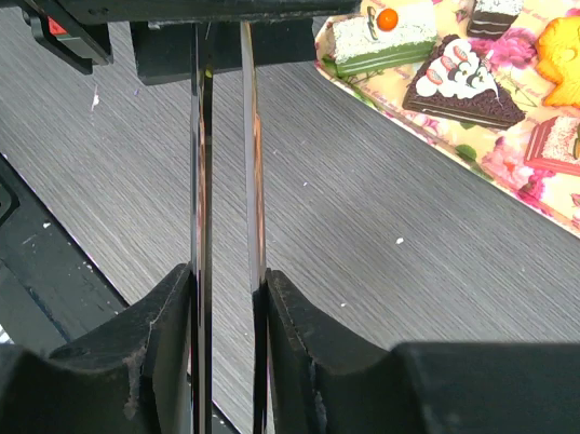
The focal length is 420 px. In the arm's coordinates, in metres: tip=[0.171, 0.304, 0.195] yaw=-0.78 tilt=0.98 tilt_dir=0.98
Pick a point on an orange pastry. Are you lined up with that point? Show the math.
Orange pastry: at (560, 40)
Where the gripper would land if it went straight down: (228, 277)
Gap right in the image ~ 0.171 m
Gap up in the image ~ 0.147 m
Image right, in the arm's axes = (cos(yaw), sin(yaw)) = (cos(-0.78), sin(-0.78)) = (0.711, -0.703)
Image up, in the arm's axes = (-sin(yaw), cos(yaw)) = (0.703, 0.711)
Move = gap right * image right + gap up * image up = 0.171 * (0.711, -0.703) + 0.147 * (0.703, 0.711) = (0.225, -0.016) m
New position = tip + move = (0.171, 0.304) + (0.225, -0.016) = (0.396, 0.288) m
Length of the move = sqrt(0.225**2 + (-0.016)**2) = 0.226 m
Lined up (within 0.02 m)? 0.226 >= 0.02, so no
